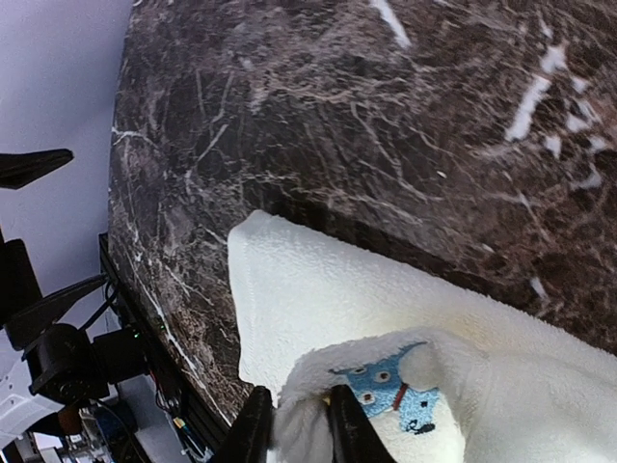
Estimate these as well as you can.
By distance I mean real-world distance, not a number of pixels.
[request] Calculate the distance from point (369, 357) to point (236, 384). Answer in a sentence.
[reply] A string stretched from point (369, 357) to point (236, 384) would measure 0.170 m.
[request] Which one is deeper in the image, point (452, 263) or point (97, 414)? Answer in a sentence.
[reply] From the camera's viewpoint, the farther of point (97, 414) and point (452, 263) is point (97, 414).
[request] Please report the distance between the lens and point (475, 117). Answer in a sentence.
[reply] Looking through the camera, point (475, 117) is about 0.100 m away.
